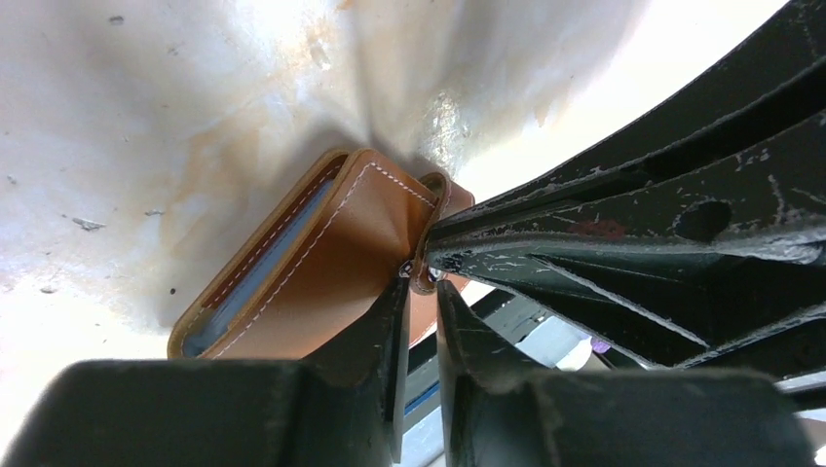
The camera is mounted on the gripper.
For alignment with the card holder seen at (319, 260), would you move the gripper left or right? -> Left.
